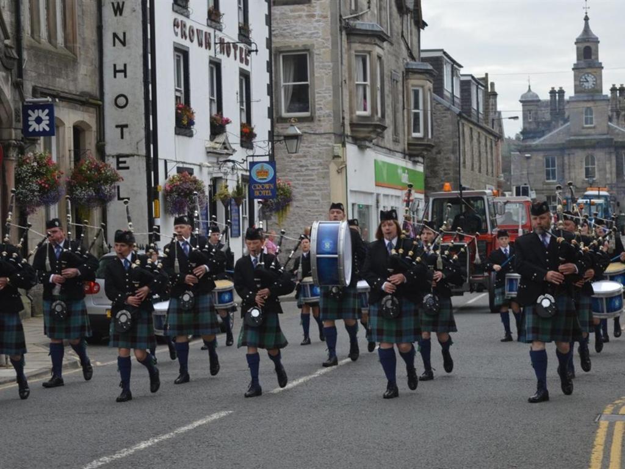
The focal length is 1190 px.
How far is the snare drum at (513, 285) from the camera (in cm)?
1757.8
